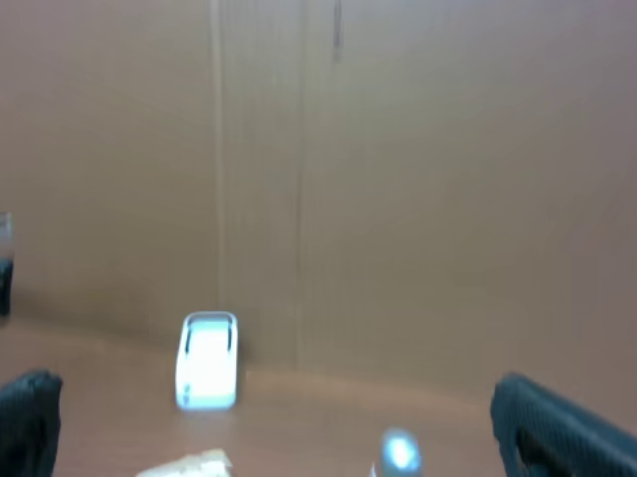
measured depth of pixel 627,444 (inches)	2.7
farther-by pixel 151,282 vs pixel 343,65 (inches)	6.7
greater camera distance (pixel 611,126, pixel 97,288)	pixel 97,288
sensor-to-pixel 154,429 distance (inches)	23.0
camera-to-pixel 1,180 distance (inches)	31.9
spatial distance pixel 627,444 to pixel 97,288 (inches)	35.6
